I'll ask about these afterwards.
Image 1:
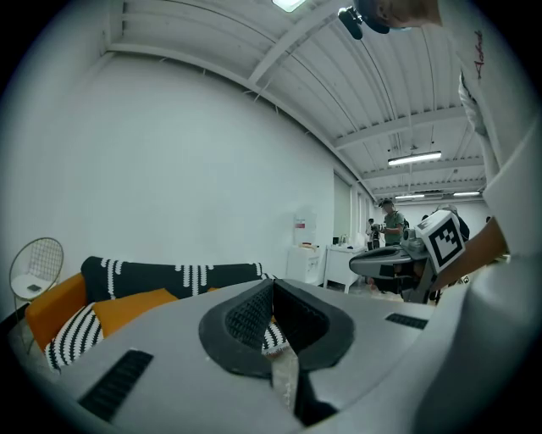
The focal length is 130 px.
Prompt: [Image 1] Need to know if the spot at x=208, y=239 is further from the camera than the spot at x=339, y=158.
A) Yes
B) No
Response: B

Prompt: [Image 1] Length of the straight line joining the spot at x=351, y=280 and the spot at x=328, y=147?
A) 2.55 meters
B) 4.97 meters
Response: A

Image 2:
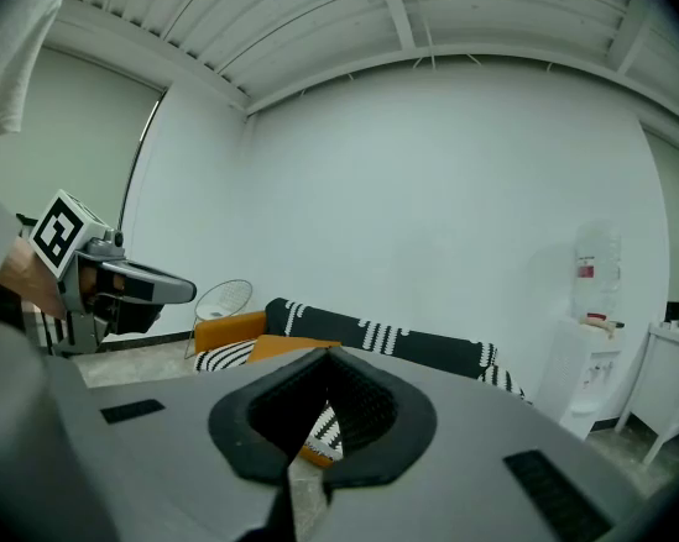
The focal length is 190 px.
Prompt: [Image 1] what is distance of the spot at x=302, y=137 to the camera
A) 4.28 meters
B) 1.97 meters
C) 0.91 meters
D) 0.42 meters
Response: B

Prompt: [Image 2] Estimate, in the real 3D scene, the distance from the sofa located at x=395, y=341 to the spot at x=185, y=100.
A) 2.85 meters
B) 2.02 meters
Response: A

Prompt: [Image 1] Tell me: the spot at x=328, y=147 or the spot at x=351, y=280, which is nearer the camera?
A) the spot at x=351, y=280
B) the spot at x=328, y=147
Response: A

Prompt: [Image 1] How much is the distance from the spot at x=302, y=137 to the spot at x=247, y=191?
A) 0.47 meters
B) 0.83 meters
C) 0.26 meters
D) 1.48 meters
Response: D

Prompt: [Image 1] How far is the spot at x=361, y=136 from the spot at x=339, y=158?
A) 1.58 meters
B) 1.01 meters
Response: B

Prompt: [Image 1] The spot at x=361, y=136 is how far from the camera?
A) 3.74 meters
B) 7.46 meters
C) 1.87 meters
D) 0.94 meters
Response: C

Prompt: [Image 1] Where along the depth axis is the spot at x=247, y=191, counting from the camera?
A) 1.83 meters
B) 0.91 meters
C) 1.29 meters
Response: C

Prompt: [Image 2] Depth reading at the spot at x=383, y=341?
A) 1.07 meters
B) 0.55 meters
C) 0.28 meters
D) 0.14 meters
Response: A

